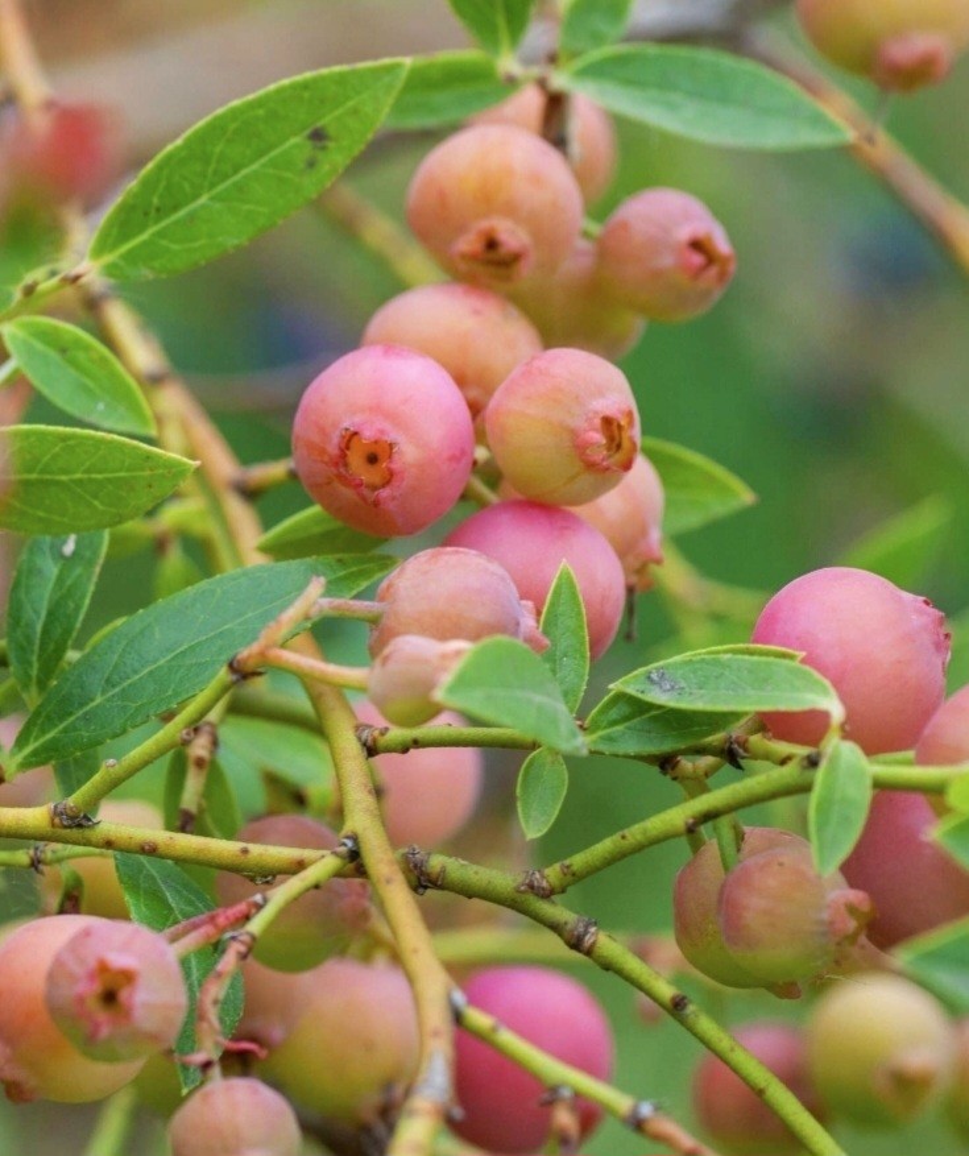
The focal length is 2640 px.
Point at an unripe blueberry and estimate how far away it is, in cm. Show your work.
Pixel: (860, 655)
Endpoints: (794, 580), (924, 725)
Span in pixels = sqrt((924 - 794)^2 + (725 - 580)^2) = 195 px
True span ≈ 1.3 cm
Distance = focal length * true span / span in pixels = 2640 * 1.3 / 195 = 17.6 cm
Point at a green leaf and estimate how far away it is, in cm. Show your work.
Pixel: (173, 654)
Endpoints: (12, 751), (392, 559)
Span in pixels = sqrt((392 - 12)^2 + (751 - 559)^2) = 426 px
True span ≈ 3.0 cm
Distance = focal length * true span / span in pixels = 2640 * 3.0 / 426 = 18.6 cm
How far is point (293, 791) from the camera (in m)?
0.223
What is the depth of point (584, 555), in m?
0.185
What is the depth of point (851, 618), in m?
0.172
